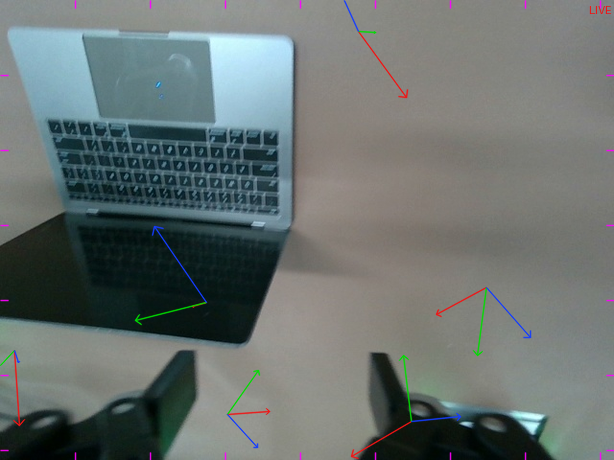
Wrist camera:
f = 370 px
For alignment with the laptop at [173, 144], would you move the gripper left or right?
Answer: left
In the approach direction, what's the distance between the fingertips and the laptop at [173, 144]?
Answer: about 279 mm
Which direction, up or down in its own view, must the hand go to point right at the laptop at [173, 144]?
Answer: up
